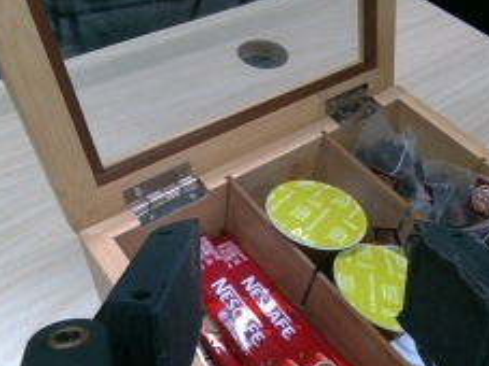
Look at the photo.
[request] Suppose the picture is shown in a mirror. Does the hinge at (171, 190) then appear on the left? Format: JSON
[reply] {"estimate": "no"}
[request] After a vertical flip (top swapped with bottom), which half of the image would the hinge be in, right or left? Format: JSON
[reply] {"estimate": "left"}
